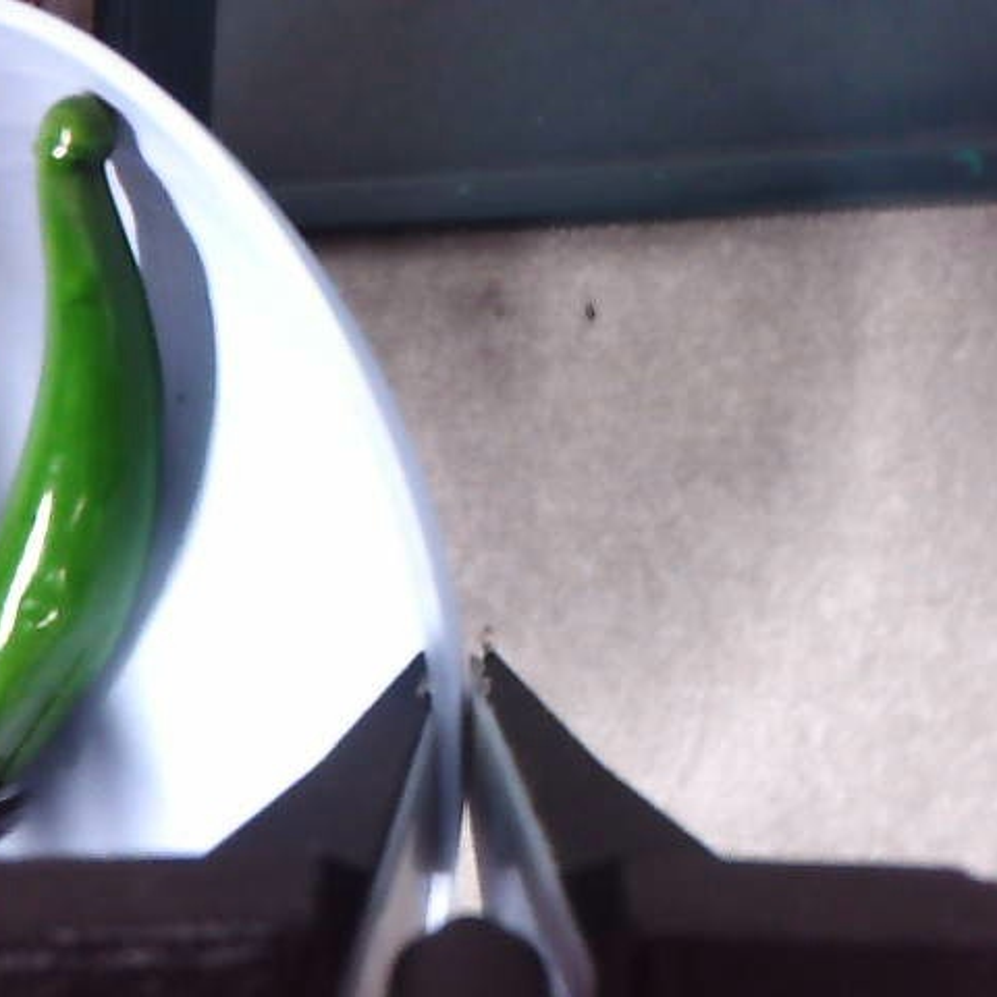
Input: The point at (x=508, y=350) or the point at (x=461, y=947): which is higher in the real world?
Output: point at (x=461, y=947)
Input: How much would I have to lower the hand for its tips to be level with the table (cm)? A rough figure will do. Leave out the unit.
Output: 11
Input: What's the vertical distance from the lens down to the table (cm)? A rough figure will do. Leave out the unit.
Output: 21
